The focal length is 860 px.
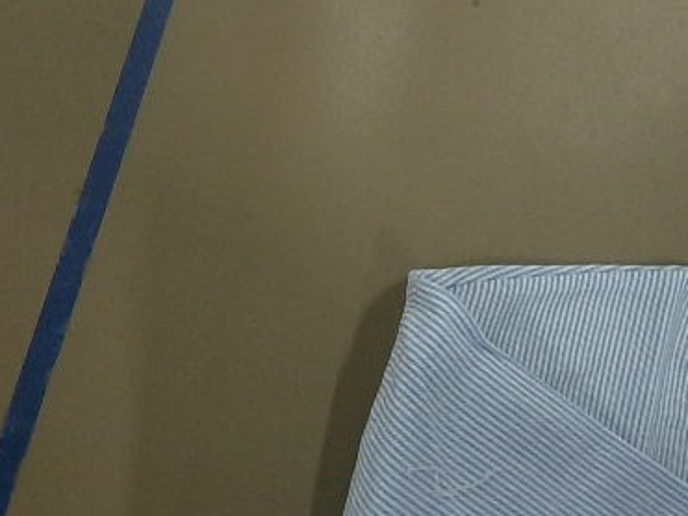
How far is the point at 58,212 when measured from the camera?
0.32 metres

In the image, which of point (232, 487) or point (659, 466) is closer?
point (232, 487)

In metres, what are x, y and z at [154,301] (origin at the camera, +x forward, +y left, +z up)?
(0.317, 0.068, -0.016)

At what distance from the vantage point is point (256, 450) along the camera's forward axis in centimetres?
31.5

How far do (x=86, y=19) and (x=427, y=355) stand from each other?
0.588 ft

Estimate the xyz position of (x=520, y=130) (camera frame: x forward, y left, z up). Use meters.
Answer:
(0.348, -0.072, 0.052)

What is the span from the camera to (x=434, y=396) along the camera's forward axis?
325 millimetres

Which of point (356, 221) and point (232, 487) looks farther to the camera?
point (356, 221)

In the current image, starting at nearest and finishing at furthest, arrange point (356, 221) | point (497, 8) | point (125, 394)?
point (125, 394) → point (356, 221) → point (497, 8)

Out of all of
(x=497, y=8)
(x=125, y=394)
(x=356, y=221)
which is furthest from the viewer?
(x=497, y=8)

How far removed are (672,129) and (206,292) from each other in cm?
20.6

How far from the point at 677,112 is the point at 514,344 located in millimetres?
126

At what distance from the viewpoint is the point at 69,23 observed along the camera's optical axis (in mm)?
326

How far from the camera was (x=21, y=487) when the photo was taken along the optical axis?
0.990ft

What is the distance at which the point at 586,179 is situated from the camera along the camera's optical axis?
0.35 m

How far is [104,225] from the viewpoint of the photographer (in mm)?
318

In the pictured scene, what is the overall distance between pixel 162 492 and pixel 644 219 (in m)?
0.22

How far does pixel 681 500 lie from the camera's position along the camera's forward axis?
33.5cm

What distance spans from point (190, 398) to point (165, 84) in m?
0.12

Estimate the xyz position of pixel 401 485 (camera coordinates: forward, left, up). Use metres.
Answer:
(0.319, -0.021, -0.083)

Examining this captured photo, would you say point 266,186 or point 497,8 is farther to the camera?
point 497,8

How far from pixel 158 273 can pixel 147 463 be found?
66mm

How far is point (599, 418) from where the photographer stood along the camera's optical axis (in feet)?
1.10
